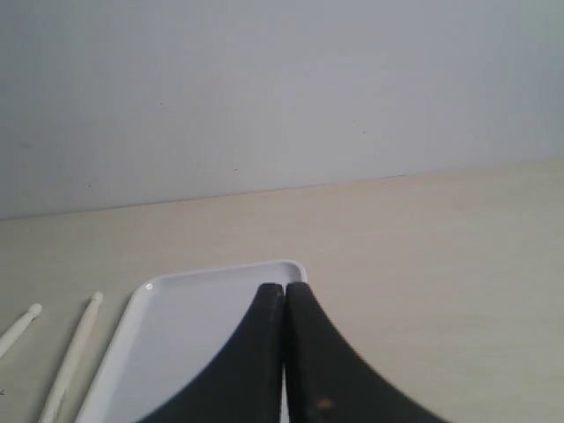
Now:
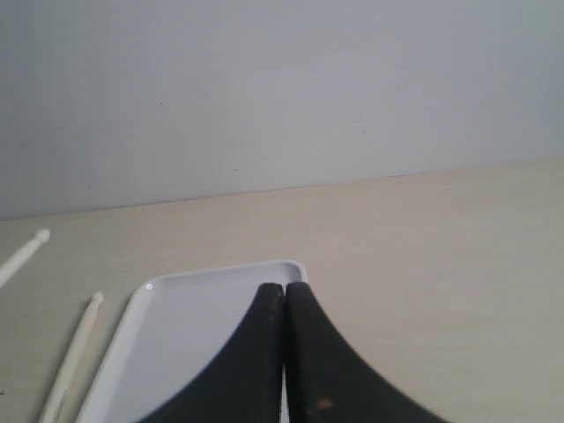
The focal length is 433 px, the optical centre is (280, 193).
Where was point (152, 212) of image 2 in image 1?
[151, 213]
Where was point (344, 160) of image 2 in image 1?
[343, 161]
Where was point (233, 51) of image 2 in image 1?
[233, 52]
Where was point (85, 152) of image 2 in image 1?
[85, 153]
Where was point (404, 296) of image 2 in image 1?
[403, 296]
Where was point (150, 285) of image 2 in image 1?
[150, 286]
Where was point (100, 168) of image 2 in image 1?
[100, 168]
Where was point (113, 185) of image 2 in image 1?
[112, 185]
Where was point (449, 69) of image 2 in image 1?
[449, 70]
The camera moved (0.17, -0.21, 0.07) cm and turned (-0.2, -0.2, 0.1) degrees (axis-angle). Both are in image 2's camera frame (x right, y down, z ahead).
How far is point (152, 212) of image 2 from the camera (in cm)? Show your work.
In image 1: (151, 213)
Lens distortion: small
Corrected for the turn = (151, 213) rotated by (0.2, 0.2, -0.1) degrees = (153, 212)
Parallax in x = 153 − 152 = 1 px, too small to triangulate
Depth by eye ≈ 69.4 cm
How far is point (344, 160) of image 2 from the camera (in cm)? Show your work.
In image 1: (343, 161)
Lens distortion: small
Corrected for the turn = (343, 161) rotated by (0.2, 0.2, -0.1) degrees = (345, 159)
Parallax in x = 345 − 344 = 1 px, too small to triangulate
Depth by eye ≈ 67.9 cm
